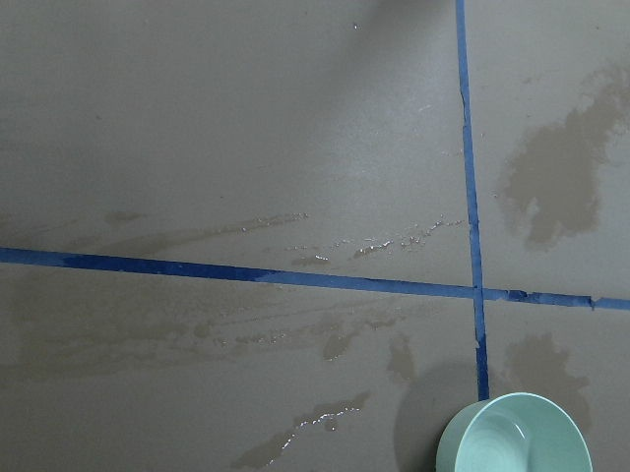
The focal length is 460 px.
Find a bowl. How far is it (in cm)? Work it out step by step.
Pixel: (515, 432)
Opposite edges: (444, 432), (579, 432)
Span in pixels = 579 - 444 = 135 px
Real span: about 10.3 cm
Depth = focal length * real span / span in pixels = 460 * 10.3 / 135 = 35.1 cm
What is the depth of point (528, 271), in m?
0.419
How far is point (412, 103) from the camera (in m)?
0.424
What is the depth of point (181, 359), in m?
0.317
